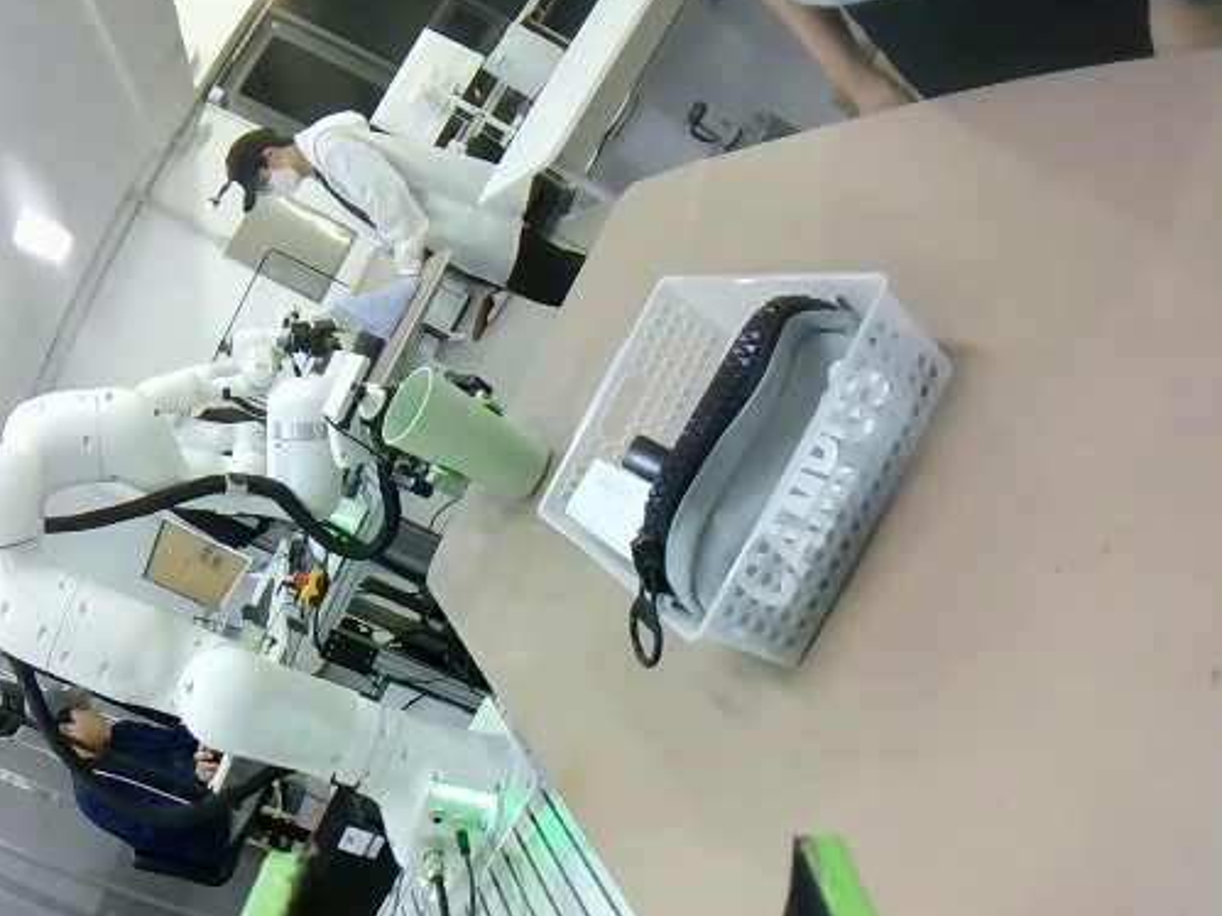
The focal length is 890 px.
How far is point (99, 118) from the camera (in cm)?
355.2
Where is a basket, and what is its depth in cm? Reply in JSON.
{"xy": [863, 432], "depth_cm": 43.3}
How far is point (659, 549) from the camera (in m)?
0.463
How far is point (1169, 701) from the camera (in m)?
0.264
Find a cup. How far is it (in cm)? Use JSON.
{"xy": [439, 424], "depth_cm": 89.1}
